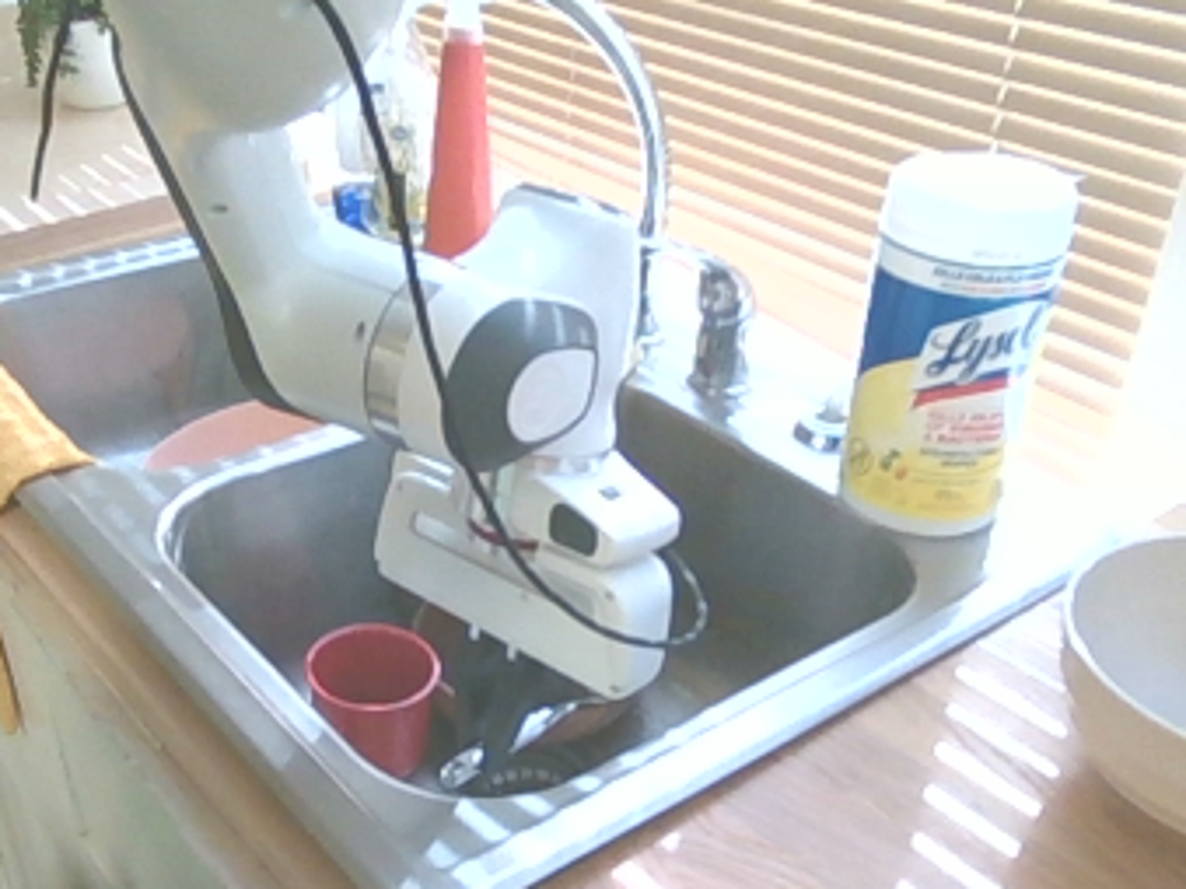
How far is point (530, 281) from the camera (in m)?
0.646
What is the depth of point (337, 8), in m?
0.452
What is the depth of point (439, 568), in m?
0.818
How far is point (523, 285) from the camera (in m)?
0.642
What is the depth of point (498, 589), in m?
0.788
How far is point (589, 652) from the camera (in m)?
0.752
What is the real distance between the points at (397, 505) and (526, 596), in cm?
10.9
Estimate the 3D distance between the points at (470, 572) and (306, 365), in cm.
18.4
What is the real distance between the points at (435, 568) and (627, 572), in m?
0.140
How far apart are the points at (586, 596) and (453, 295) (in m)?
0.193
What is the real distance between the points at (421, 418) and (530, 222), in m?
0.117
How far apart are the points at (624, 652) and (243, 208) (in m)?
0.296
